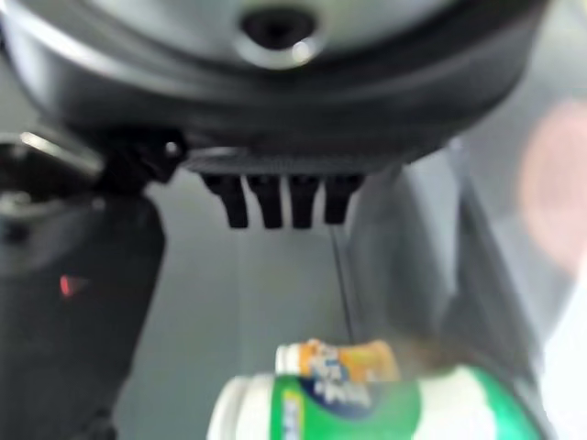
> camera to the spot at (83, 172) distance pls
~2.8 in
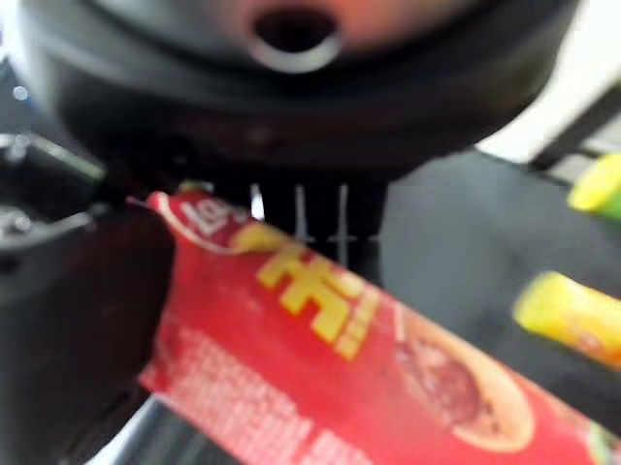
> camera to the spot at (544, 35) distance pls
~2.0 in
